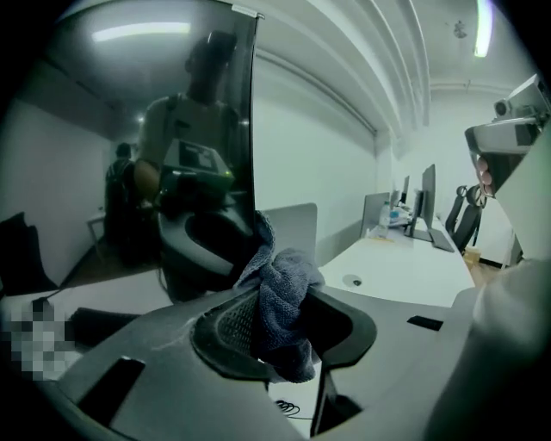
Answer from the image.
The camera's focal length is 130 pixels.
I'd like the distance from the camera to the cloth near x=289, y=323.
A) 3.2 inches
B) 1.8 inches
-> A) 3.2 inches
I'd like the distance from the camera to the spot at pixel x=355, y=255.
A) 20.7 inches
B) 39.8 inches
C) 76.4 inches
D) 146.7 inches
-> A) 20.7 inches
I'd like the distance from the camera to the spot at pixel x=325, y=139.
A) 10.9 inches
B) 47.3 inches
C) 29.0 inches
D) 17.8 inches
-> C) 29.0 inches
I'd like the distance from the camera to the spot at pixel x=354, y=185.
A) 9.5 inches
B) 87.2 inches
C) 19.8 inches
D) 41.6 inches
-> D) 41.6 inches
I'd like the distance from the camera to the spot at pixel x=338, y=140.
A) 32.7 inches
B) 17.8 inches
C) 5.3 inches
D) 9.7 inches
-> A) 32.7 inches
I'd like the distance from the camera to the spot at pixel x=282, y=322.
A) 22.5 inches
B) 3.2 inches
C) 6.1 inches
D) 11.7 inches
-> B) 3.2 inches
